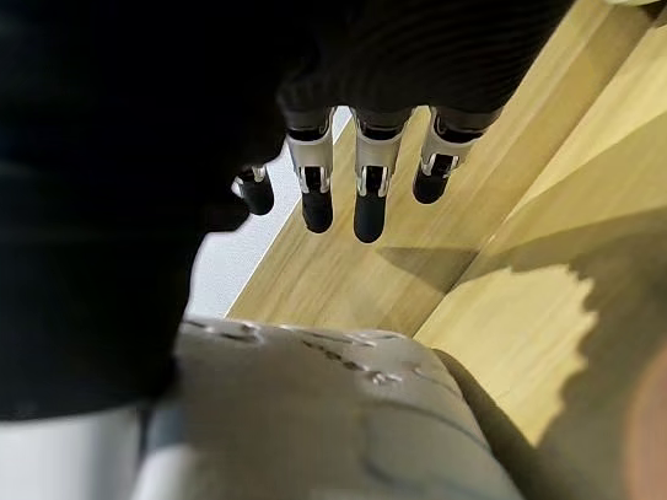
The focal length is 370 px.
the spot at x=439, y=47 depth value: 54 millimetres
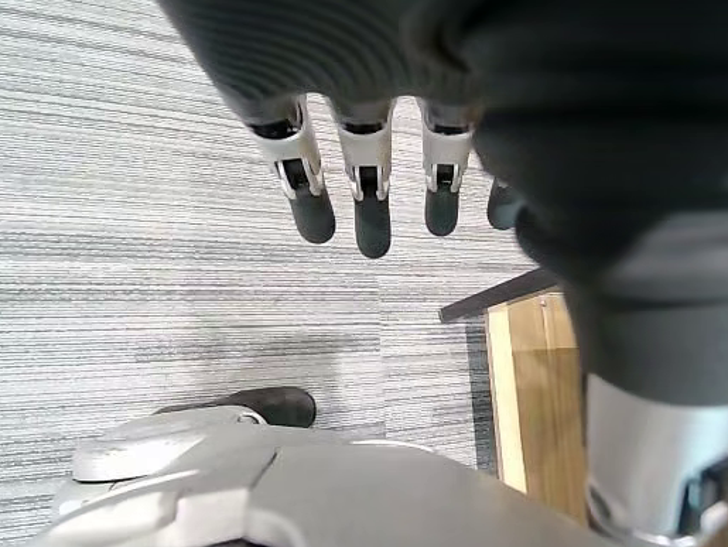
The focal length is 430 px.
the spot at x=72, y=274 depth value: 526 millimetres
